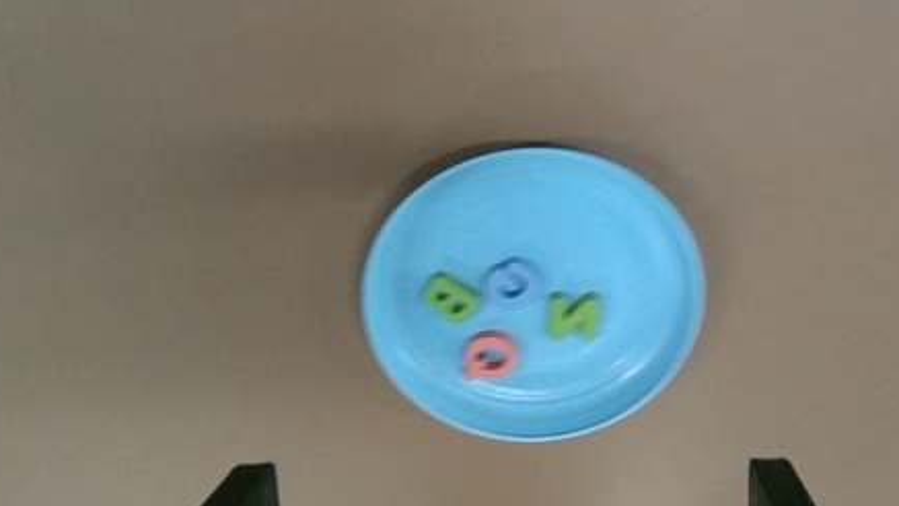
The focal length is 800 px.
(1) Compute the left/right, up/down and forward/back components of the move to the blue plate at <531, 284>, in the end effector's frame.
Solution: left: 0.7 cm; down: 3.7 cm; forward: 31.3 cm
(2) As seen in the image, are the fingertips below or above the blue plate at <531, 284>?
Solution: below
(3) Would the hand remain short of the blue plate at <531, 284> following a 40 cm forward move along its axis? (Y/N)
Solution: N
